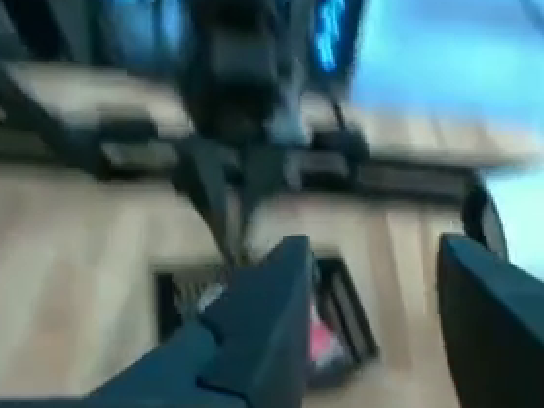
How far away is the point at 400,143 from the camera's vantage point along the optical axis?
2.376 feet

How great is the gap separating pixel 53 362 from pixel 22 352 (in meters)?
0.025

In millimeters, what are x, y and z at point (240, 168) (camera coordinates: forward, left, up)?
(439, 20, 25)

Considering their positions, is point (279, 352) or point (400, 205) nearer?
point (279, 352)

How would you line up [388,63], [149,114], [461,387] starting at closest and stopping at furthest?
1. [461,387]
2. [149,114]
3. [388,63]

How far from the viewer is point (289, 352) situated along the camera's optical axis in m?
0.080

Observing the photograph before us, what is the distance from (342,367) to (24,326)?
24.7cm

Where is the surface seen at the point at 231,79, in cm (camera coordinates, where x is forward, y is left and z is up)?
(40.8, 2.5, 8.0)

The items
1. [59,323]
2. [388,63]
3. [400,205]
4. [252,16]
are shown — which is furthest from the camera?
[388,63]

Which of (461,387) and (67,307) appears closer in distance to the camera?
(461,387)

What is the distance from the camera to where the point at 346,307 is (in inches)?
20.01

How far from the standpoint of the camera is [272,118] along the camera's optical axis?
44.1cm

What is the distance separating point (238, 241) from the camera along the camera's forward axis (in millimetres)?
410

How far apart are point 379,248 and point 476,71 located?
2166 mm

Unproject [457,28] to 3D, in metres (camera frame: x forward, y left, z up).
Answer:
(2.848, -0.864, 0.816)

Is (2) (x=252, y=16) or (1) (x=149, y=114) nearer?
(2) (x=252, y=16)

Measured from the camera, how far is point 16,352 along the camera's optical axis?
497 millimetres

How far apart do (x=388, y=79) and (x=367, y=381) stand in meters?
2.053

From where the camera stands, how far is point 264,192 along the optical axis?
1.397 feet

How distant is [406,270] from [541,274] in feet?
0.499

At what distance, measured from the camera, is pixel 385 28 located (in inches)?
108.71

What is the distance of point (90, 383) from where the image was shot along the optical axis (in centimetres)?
48.2

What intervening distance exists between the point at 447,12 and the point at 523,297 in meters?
3.145
